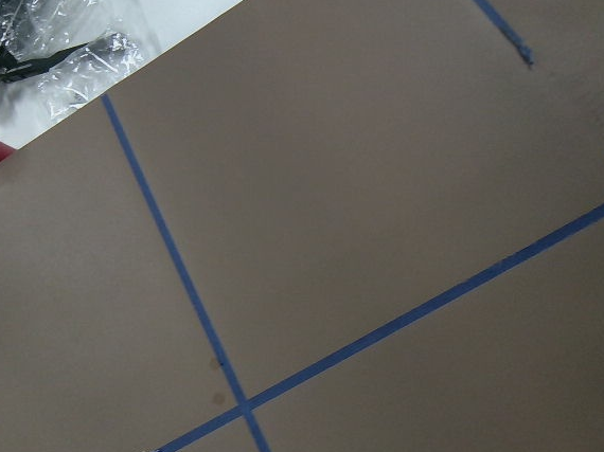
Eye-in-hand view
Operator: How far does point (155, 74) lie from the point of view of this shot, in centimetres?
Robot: Around 57.4 centimetres.
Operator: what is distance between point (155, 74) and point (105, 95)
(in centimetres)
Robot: Best guess: 6.8 centimetres.
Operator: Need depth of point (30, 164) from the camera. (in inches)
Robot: That's 23.2 inches.
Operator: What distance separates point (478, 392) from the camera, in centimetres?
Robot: Around 41.5 centimetres.
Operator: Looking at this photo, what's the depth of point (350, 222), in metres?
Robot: About 0.476 metres from the camera.
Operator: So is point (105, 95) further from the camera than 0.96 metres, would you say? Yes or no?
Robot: no
